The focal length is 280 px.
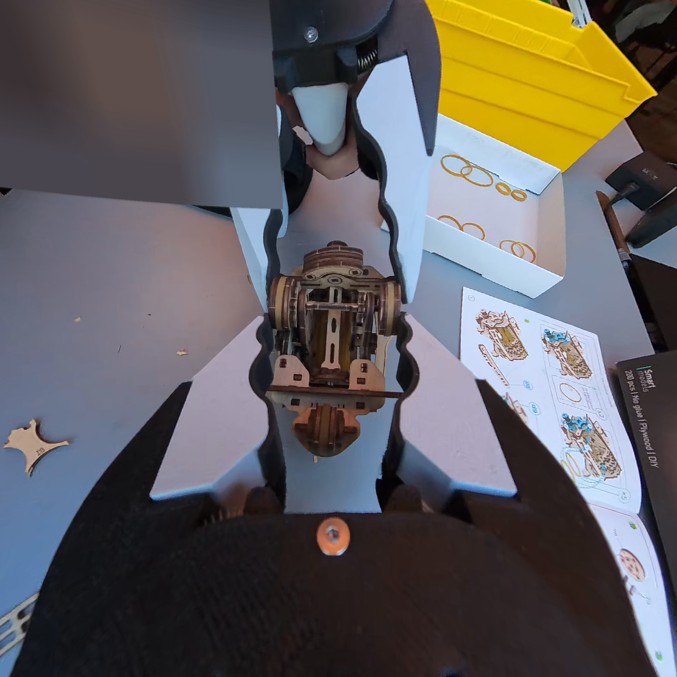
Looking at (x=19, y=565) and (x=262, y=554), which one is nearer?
(x=262, y=554)

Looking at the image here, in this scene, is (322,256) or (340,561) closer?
(340,561)

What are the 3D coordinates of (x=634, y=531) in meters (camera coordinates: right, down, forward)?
(0.201, 0.131, 0.193)

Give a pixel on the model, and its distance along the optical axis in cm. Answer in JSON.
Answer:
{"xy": [329, 329], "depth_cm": 14.9}

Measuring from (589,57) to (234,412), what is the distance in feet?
2.097

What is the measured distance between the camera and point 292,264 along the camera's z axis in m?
0.239

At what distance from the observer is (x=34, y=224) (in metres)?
0.206

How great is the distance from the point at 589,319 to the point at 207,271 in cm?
35.9

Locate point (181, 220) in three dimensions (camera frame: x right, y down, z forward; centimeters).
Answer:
(-13.0, -9.7, 23.5)

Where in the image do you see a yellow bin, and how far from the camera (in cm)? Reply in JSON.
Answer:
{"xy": [513, 73], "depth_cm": 30.5}

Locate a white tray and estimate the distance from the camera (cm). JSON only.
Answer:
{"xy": [549, 271], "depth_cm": 25.2}

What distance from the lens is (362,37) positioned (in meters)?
0.116

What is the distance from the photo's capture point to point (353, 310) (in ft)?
0.451

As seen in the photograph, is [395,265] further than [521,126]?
No

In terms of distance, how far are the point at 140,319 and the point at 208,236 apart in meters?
0.087

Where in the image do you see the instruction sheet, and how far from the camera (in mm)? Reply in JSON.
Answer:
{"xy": [531, 384], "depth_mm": 231}

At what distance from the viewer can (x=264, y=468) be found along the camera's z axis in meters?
0.072

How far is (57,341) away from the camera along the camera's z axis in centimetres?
17.6

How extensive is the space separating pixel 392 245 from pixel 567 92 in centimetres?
37.2

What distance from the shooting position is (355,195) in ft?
0.961

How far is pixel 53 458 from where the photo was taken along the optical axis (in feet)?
0.493
